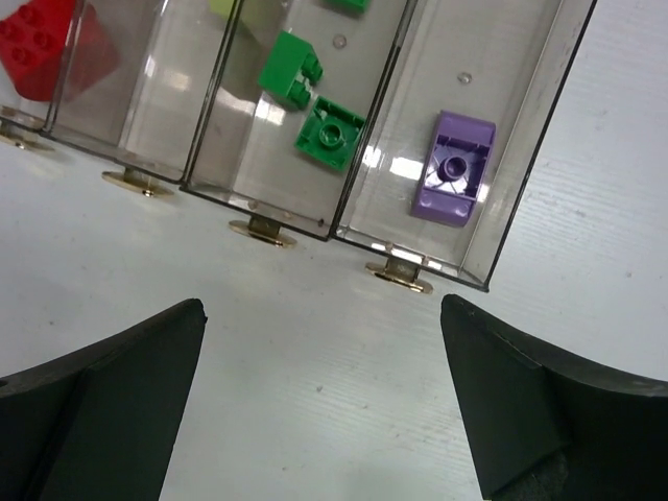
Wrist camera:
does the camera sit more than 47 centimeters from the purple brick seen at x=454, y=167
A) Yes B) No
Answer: B
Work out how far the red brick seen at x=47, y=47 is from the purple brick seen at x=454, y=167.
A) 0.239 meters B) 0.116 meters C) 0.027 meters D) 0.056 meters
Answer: A
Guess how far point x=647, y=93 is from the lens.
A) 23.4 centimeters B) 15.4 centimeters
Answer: A
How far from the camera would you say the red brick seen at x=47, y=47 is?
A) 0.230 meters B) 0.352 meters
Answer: A
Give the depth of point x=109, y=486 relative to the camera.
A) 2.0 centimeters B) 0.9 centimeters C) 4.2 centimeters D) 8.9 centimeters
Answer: D
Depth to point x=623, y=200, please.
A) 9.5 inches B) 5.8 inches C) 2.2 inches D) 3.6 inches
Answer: A
